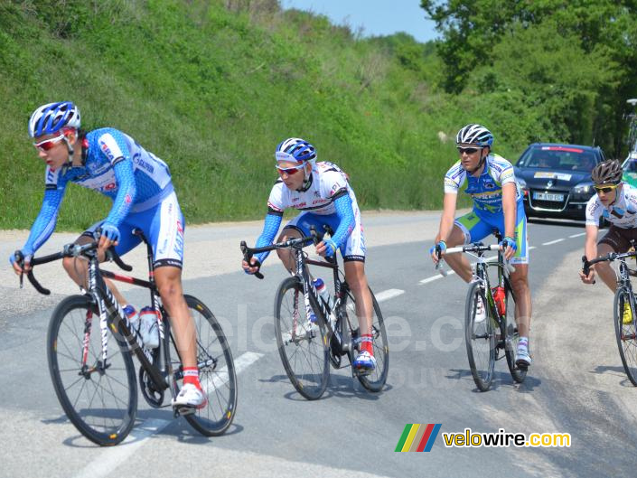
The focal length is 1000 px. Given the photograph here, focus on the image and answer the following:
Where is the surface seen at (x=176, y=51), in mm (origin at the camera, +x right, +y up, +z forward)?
(-4640, 6119, 32751)

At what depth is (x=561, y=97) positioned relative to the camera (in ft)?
190

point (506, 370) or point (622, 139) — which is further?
point (622, 139)

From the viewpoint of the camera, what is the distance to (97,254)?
5097 mm

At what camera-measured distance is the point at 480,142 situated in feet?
25.3

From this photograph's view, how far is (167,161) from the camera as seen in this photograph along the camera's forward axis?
26226mm

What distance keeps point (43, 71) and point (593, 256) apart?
66.6 feet

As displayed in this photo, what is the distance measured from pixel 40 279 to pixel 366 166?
25491mm

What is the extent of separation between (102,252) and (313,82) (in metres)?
34.8

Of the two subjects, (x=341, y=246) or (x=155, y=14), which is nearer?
(x=341, y=246)

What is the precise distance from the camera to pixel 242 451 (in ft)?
17.6

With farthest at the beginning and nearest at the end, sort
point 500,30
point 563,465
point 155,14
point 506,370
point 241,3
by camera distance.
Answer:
point 500,30 → point 241,3 → point 155,14 → point 506,370 → point 563,465

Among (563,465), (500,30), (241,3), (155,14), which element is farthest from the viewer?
(500,30)

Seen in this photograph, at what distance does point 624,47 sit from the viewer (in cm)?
6481

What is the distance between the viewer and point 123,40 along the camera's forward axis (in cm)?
3085

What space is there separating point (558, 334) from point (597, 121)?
2335 inches

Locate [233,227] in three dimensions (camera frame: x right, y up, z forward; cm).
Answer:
(-177, 25, 2087)

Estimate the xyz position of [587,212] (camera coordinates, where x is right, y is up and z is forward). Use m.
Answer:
(2.38, 0.23, 8.80)

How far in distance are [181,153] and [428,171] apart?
1436 cm

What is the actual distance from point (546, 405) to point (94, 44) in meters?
24.8

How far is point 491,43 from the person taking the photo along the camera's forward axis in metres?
64.3

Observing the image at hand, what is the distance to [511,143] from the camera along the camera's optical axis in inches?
2140

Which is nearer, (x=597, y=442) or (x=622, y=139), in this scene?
(x=597, y=442)
